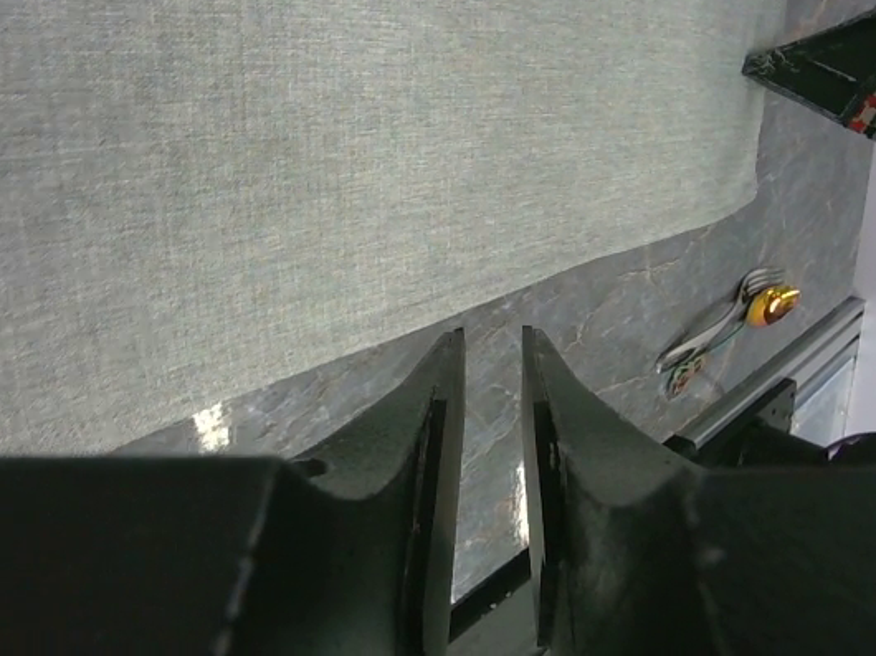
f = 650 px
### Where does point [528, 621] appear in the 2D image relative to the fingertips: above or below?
below

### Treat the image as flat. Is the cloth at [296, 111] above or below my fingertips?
above

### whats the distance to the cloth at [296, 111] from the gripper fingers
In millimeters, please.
117

